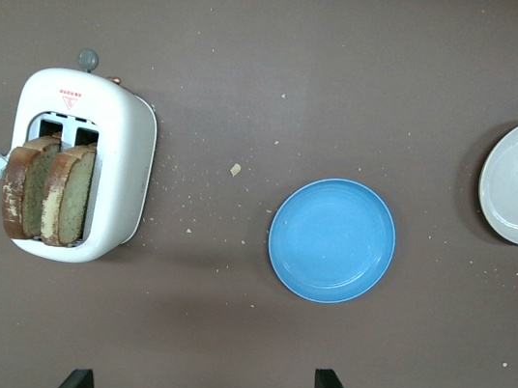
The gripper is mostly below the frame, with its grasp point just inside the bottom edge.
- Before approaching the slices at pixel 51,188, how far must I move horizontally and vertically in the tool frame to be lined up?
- 16.2 centimeters to the left, then 9.0 centimeters up
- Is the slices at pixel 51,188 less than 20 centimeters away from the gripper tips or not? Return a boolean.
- false
